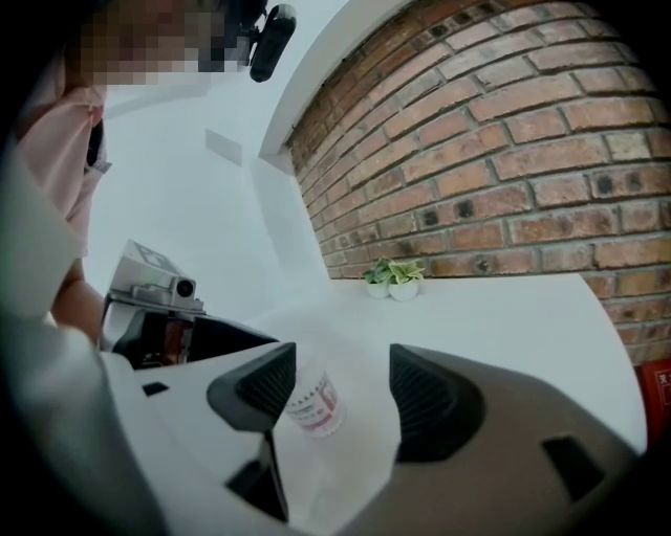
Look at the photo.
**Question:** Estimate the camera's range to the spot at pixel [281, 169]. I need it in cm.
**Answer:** 65.8 cm

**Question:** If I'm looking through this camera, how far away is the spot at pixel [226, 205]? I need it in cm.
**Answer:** 63.6 cm

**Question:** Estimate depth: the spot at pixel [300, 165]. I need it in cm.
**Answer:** 63.3 cm

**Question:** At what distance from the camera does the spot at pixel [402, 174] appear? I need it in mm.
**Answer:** 336 mm

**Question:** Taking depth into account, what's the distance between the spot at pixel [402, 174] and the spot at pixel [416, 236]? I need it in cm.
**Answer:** 15.5 cm

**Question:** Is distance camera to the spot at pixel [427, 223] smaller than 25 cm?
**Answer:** no

